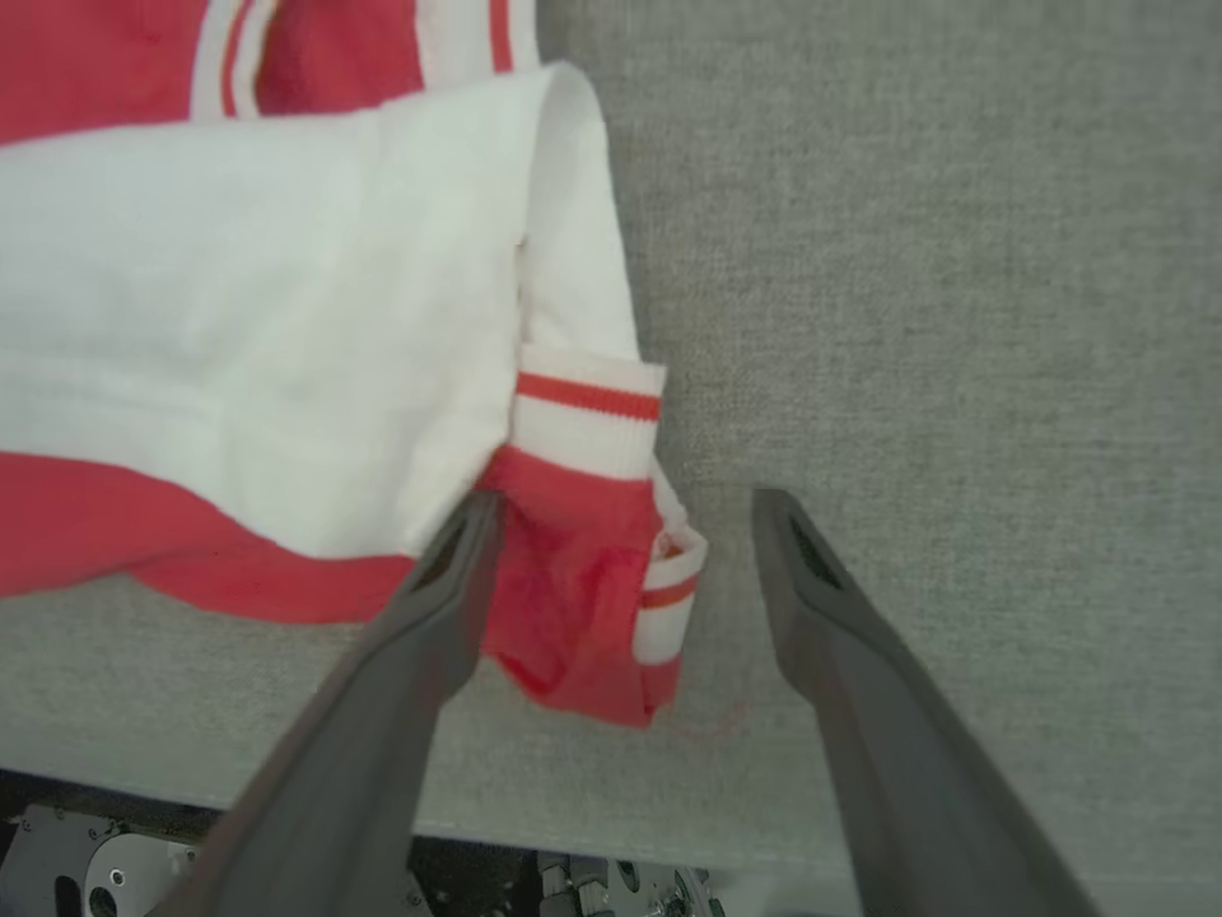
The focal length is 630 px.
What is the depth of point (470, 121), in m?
0.084
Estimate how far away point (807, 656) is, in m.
0.081
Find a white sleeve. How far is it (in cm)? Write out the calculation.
Location: (197, 303)
Opposite edges: (182, 125), (238, 519)
Apparent size = sqrt((238 - 182)**2 + (519 - 125)**2) = 398 px
True size ~ 6.2 cm
Distance = focal length * true size / apparent size = 630 * 6.2 / 398 = 9.8 cm
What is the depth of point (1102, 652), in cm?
9.8
